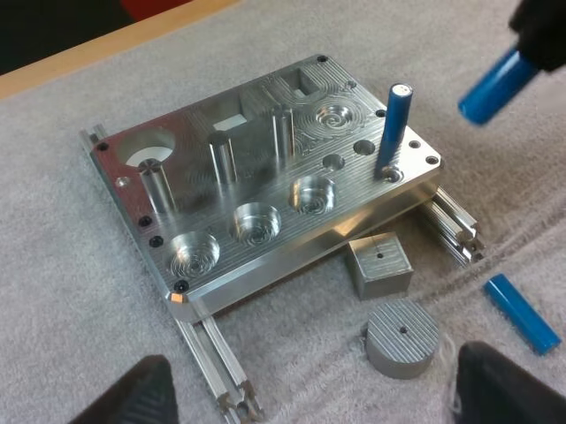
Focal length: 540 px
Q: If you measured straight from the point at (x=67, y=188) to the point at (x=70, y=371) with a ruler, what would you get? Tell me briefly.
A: ~18.7 cm
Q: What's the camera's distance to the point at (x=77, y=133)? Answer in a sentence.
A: It's about 55.8 cm away.
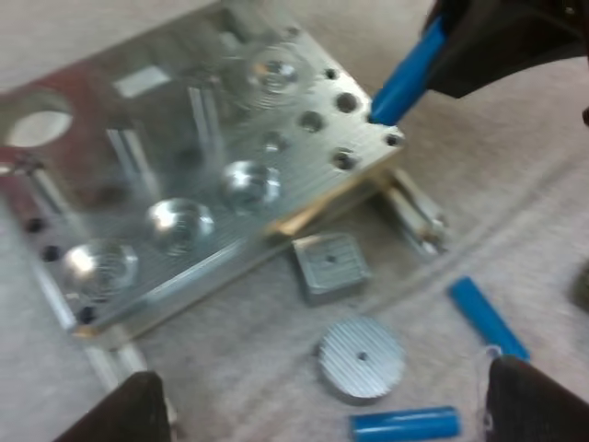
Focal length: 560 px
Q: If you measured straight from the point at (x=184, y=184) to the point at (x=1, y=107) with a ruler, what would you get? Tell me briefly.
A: ~13.9 cm
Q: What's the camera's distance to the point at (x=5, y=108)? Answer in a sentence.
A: It's about 37.9 cm away.
